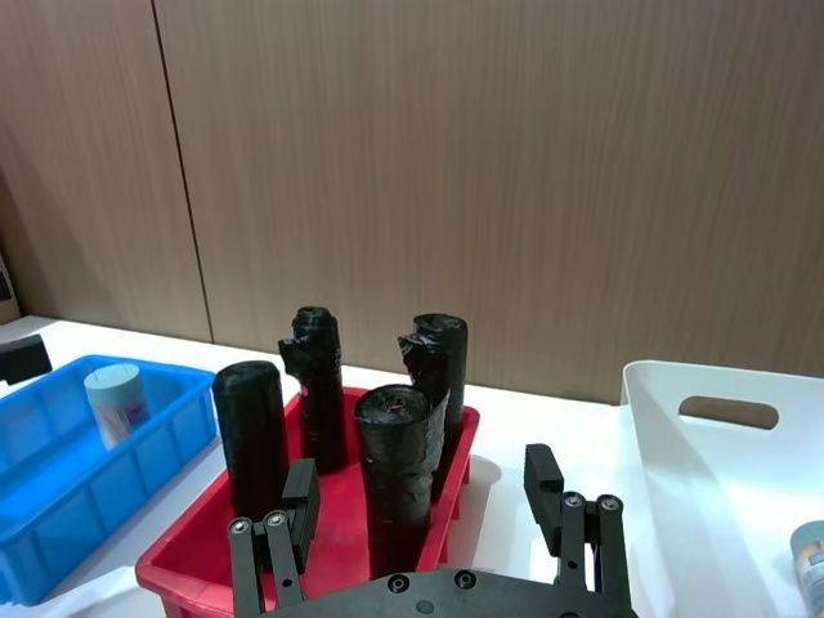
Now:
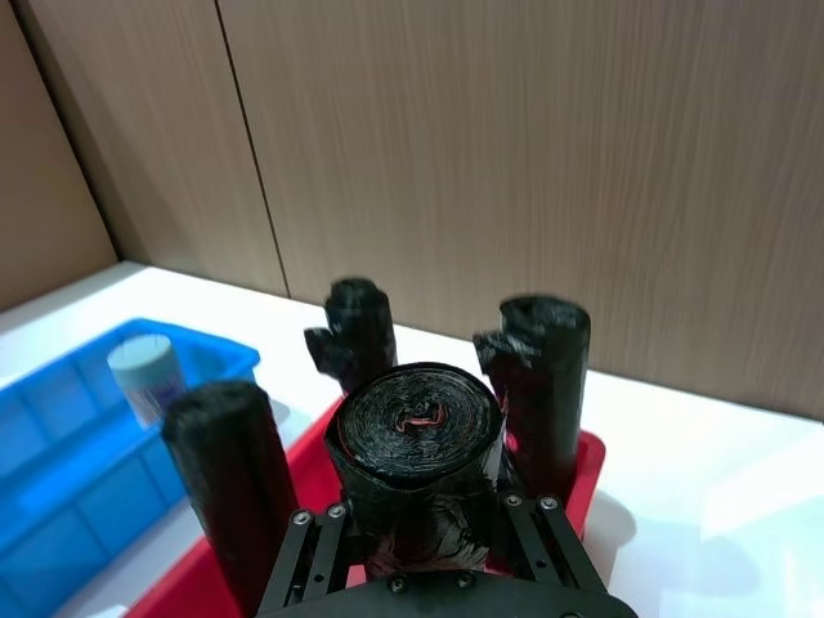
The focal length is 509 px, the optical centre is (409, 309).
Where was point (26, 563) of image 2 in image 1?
[53, 530]
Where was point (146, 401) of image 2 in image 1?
[117, 416]
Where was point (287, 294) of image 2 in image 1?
[211, 339]
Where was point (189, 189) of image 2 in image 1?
[118, 247]
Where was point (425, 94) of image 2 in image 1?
[343, 183]
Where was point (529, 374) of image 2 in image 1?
[433, 358]
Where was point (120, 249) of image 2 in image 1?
[24, 303]
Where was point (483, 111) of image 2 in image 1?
[386, 197]
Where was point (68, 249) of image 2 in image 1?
out of view
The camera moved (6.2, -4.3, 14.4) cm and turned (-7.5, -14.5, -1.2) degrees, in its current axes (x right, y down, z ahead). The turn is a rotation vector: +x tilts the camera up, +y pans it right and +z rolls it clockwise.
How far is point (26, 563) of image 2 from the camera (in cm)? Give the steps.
Same point in image 1: (53, 530)
Lens distortion: small
Without the rotation = (53, 530) rotated by (7.5, 14.5, 1.2) degrees = (226, 428)
Parallax in x = 226 − 26 = 200 px
Pixels from centre = 226 − 409 = -183 px
Depth = (focal length × move right − pixels from centre × move ahead) / parallax = (509 × 6.2 − (-183) × 14.4) / 200 = (3155.8 − (-2635.2)) / 200 = 5791 / 200 = 29.0 cm
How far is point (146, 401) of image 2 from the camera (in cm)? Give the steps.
Same point in image 1: (117, 416)
Lens distortion: small
Without the rotation = (117, 416) rotated by (7.5, 14.5, 1.2) degrees = (272, 336)
Parallax in x = 272 − 146 = 126 px
Pixels from centre = 272 − 409 = -137 px
Depth = (focal length × move right − pixels from centre × move ahead) / parallax = (509 × 6.2 − (-137) × 14.4) / 126 = (3155.8 − (-1972.8)) / 126 = 5128.6 / 126 = 40.7 cm
